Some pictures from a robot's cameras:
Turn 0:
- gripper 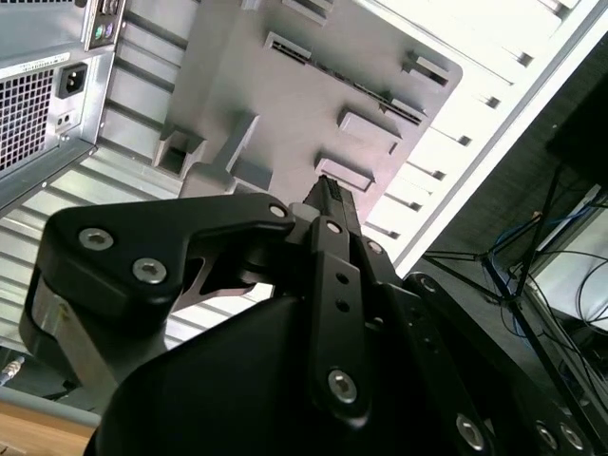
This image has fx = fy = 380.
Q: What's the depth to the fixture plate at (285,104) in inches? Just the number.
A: 13.1
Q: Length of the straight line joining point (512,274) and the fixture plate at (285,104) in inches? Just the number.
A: 51.2
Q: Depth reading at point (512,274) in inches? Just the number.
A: 52.8
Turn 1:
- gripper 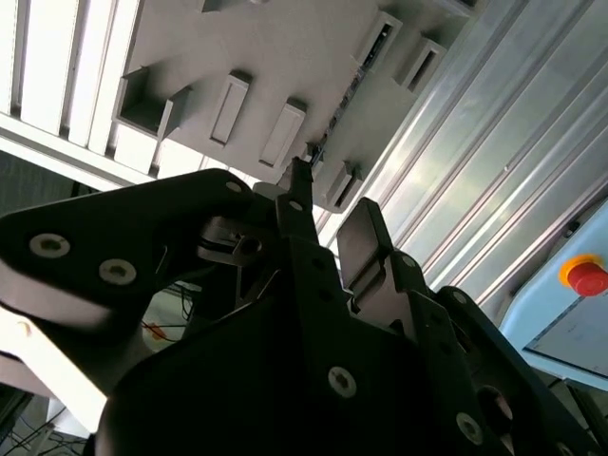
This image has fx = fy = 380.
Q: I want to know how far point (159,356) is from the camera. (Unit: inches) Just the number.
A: 2.5
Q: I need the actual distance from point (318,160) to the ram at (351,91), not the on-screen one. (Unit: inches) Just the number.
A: 2.2
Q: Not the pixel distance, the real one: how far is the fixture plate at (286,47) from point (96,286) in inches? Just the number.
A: 9.9
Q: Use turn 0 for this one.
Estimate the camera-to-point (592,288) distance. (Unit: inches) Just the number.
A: 50.7
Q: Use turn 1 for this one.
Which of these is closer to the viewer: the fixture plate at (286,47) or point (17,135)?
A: fixture plate at (286,47)
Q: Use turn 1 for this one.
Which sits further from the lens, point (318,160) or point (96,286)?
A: point (318,160)
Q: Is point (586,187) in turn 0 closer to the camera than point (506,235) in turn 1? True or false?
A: false
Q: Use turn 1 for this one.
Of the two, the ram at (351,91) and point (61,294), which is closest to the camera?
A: point (61,294)
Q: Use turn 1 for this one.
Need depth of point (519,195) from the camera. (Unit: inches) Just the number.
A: 13.3
